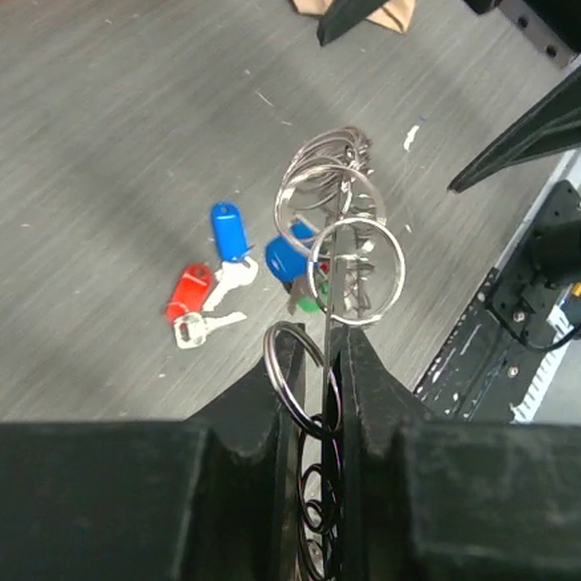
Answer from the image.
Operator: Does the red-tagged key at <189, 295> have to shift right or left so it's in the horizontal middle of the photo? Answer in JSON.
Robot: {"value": "right"}
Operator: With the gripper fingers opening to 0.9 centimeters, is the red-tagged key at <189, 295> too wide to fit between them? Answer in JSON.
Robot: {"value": true}
